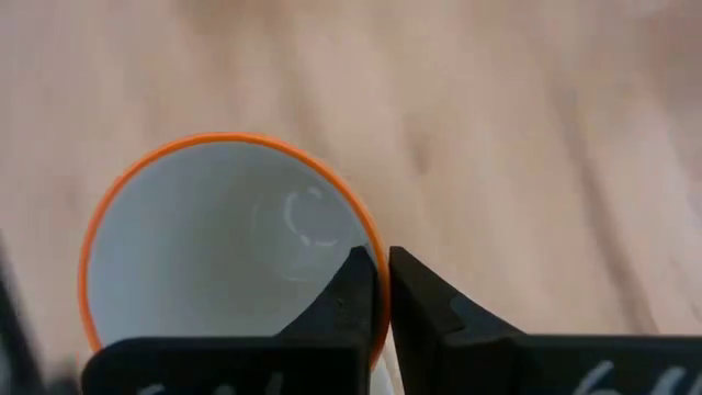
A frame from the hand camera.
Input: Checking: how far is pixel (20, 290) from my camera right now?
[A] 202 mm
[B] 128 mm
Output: A
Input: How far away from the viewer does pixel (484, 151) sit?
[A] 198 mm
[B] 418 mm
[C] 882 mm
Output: A
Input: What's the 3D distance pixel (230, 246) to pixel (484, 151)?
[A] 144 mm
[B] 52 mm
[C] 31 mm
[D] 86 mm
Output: A
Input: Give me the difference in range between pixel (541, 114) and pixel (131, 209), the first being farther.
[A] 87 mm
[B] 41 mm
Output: A
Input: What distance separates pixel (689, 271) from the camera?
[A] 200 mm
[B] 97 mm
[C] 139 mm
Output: A
